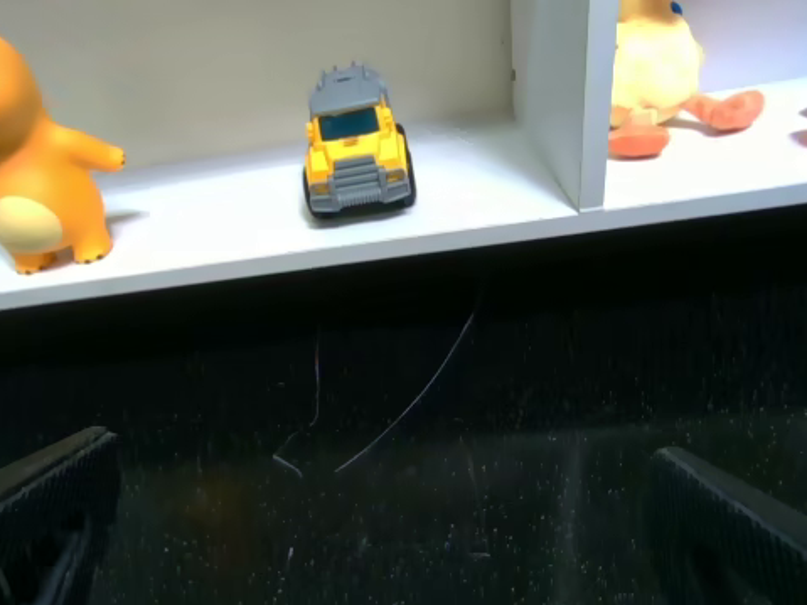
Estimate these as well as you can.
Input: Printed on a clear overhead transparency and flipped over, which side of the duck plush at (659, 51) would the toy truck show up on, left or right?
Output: right
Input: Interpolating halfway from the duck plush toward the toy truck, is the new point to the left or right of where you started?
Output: left
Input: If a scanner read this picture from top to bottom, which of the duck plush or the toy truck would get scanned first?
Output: the duck plush
